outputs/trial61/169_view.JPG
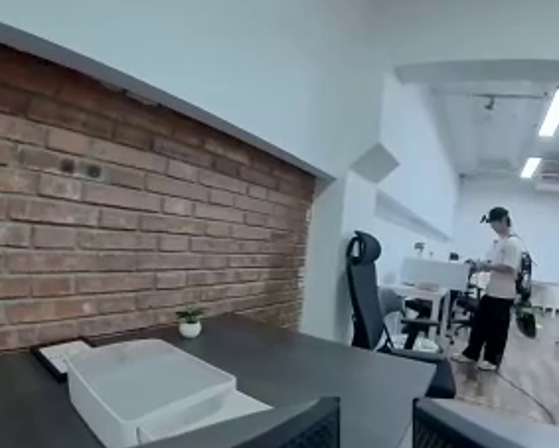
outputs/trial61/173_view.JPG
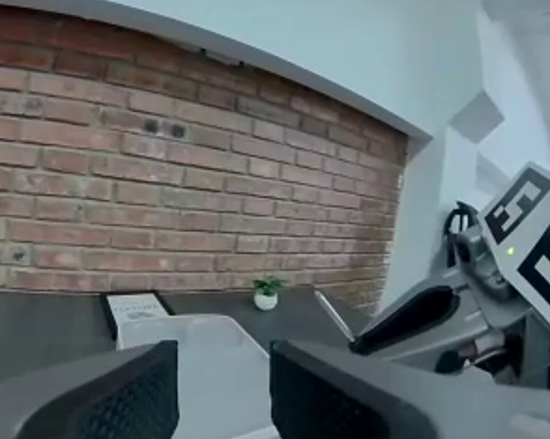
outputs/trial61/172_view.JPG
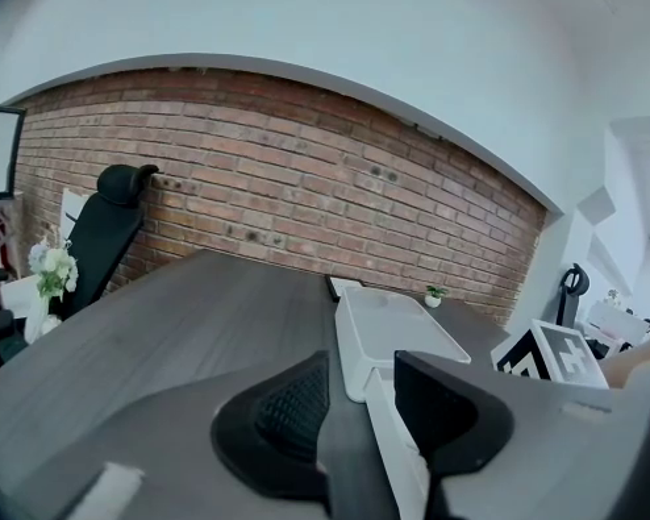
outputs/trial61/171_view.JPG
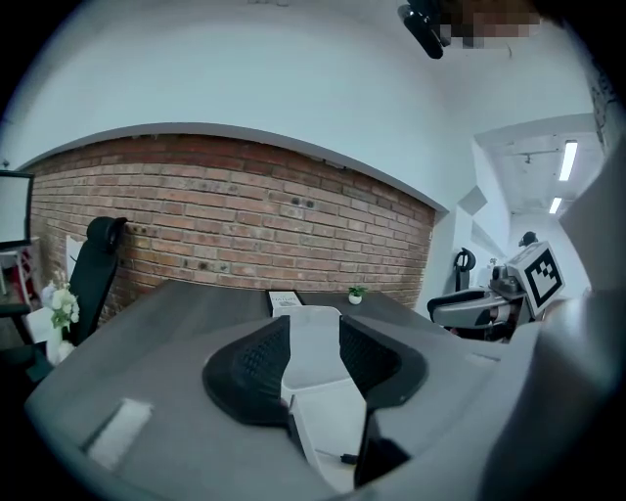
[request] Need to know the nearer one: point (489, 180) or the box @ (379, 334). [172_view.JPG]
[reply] The box @ (379, 334)
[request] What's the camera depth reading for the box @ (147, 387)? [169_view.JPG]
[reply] 40.9 cm
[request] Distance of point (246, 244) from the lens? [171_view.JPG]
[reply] 61.8 cm
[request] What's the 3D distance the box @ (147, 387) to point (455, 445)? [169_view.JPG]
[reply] 46.0 cm
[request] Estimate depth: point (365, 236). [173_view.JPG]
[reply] 117.3 cm
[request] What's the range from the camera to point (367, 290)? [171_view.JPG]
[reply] 85.9 cm
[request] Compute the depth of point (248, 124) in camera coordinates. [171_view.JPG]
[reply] 43.1 cm
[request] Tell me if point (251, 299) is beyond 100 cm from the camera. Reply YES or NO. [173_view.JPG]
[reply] NO
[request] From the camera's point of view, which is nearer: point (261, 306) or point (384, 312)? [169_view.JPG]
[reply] Point (261, 306)
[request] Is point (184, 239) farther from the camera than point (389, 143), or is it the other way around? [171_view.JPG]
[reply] Point (389, 143)
